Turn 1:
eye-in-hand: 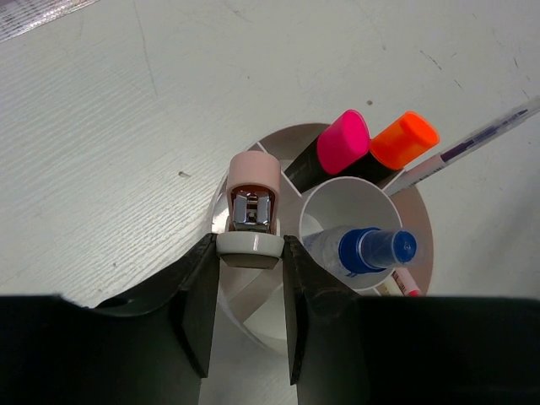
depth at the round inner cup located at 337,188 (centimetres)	18
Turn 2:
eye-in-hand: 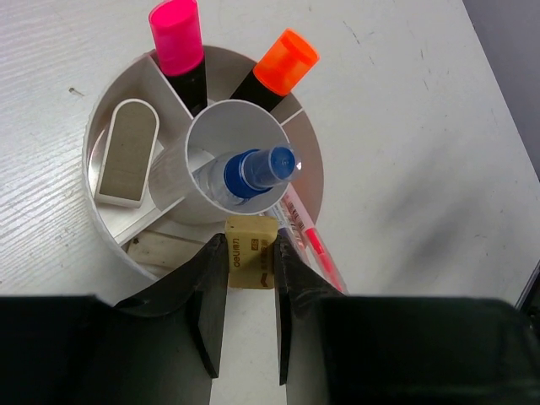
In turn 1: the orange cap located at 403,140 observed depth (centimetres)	17
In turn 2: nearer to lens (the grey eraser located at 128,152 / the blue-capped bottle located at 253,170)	blue-capped bottle
